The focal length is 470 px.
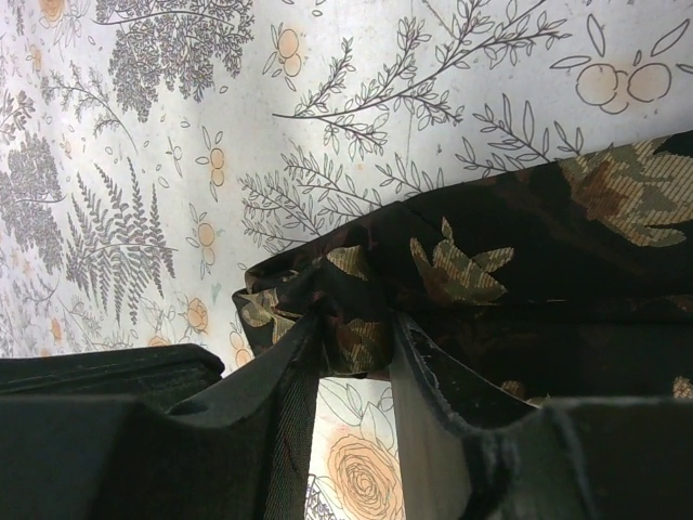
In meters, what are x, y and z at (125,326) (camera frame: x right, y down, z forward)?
(-0.138, 0.042, 0.295)

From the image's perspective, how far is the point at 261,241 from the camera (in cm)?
19.3

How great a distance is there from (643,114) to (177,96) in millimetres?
188

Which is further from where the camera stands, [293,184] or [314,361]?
[293,184]

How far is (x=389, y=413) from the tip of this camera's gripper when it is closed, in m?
0.039

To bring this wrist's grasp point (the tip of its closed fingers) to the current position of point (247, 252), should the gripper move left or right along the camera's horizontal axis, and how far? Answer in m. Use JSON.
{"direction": "left", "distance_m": 0.045}

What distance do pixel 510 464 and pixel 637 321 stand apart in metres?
0.079

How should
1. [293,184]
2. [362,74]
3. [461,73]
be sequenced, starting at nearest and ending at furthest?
[461,73], [362,74], [293,184]

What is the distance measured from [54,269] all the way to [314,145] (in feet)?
0.961

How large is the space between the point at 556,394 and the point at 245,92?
0.500 ft

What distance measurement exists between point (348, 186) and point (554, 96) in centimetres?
7.0

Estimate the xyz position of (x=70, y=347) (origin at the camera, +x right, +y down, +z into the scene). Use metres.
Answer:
(-0.215, 0.068, 0.368)

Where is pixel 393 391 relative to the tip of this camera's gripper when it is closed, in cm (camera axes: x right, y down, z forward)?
(1.1, 2.0, -0.7)

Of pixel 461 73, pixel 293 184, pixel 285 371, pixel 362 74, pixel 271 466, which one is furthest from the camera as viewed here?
pixel 293 184

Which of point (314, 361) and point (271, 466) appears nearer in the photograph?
point (271, 466)

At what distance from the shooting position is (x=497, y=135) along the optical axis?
0.123 m

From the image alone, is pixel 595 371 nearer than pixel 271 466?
No

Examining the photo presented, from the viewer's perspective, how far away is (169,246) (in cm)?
24.3

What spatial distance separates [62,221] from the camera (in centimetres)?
33.4

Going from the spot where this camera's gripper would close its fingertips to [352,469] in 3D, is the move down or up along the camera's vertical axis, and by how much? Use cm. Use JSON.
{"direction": "down", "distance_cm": 6.2}

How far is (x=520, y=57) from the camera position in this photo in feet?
0.380

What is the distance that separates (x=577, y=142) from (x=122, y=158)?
0.766 feet

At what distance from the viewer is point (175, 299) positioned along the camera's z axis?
24.8 centimetres

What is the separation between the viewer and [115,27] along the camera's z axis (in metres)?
0.241

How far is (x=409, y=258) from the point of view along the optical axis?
133mm

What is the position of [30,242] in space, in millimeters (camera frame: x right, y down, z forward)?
(-257, -15, 386)

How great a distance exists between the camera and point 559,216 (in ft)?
0.348
